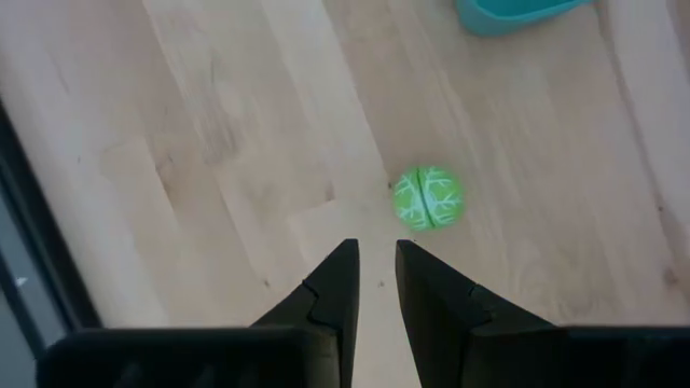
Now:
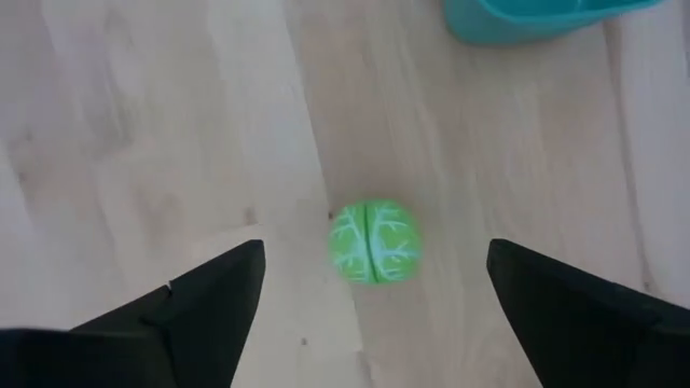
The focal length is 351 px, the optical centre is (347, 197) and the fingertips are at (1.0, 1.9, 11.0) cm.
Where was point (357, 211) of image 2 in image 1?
[412, 175]
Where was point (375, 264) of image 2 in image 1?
[430, 213]
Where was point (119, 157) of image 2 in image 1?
[231, 162]
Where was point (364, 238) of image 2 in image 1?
[420, 194]
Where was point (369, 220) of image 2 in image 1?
[421, 181]
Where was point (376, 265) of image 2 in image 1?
[431, 213]
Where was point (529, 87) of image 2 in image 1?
[534, 62]
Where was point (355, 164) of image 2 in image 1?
[404, 142]
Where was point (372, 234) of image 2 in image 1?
[425, 191]
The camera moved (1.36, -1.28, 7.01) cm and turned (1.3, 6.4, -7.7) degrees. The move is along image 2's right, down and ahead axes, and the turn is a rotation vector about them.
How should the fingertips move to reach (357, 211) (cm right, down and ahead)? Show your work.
In image 1: (412, 175)
Lens distortion: small
Without the rotation = (412, 175) rotated by (-1.3, -6.4, 7.7) degrees = (374, 189)
Parallax in y = 189 − 211 = -22 px
Pixels from centre = 189 − 197 = -8 px
Depth = (focal length × move down − pixels from centre × move ahead) / parallax = (351 × (-1.28) − (-8) × 7.01) / (-22) = (-449.28 − (-56.08)) / (-22) = -393.2 / (-22) = 17.9 cm
Right of the camera = (x − centre x) × depth / focal length = (357 − 347) × 17.9 / 351 = 0.5 cm
Down from the camera = (y − centre y) × depth / focal length = (211 − 197) × 17.9 / 351 = 0.7 cm
From the fingertips = (right, down, depth) − fingertips = (0.5, 0.7, 17.9) − (1.0, 1.9, 11.0) = (-0.5, -1.2, 6.9) cm
Would closing now pinch that exact spot? no
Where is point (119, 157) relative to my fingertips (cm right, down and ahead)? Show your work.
In image 1: (231, 162)
Lens distortion: small
Without the rotation = (231, 162) rotated by (-1.3, -6.4, 7.7) degrees = (192, 150)
Parallax in x = 192 − 119 = 73 px
Pixels from centre = 192 − 347 = -155 px
Depth = (focal length × move right − pixels from centre × move ahead) / parallax = (351 × 1.36 − (-155) × 7.01) / 73 = (477.36 − (-1086.55)) / 73 = 1563.91 / 73 = 21.4 cm
Right of the camera ≈ -14.1 cm
Down from the camera ≈ -2.5 cm
From the fingertips = (right, down, depth) − fingertips = (-14.1, -2.5, 21.4) − (1.0, 1.9, 11.0) = (-15.1, -4.4, 10.4) cm
Would closing now pinch that exact spot? no
